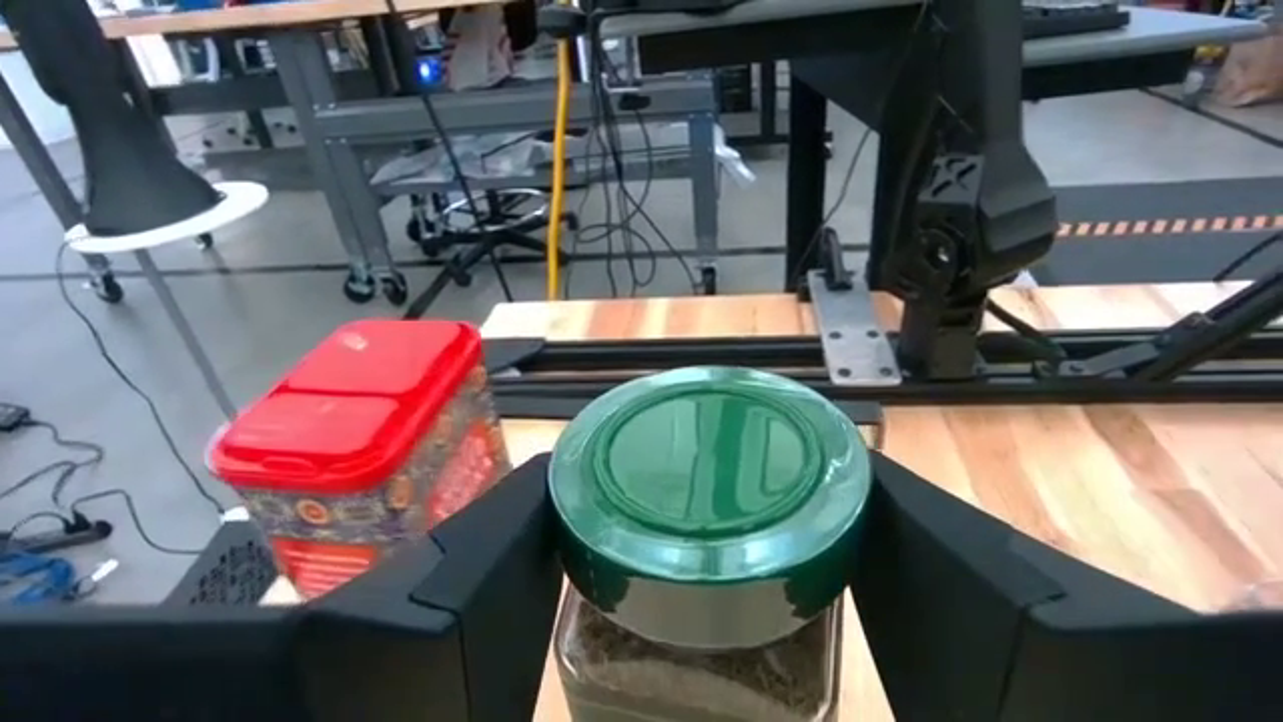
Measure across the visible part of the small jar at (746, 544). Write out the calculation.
Physical span ≈ 3.7 cm
Edges: (562, 544), (854, 544)
Apparent span = 854 - 562 = 292 px
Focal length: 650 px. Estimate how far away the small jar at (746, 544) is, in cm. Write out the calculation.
Depth = focal length × physical span / apparent span = 650 × 3.7 / 292 = 8.2 cm
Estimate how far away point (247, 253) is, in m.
3.035
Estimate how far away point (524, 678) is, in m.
0.078
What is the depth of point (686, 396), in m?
0.102
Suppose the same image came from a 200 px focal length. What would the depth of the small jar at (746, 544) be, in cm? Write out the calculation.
Depth = focal length × physical span / apparent span = 200 × 3.7 / 292 = 2.5 cm
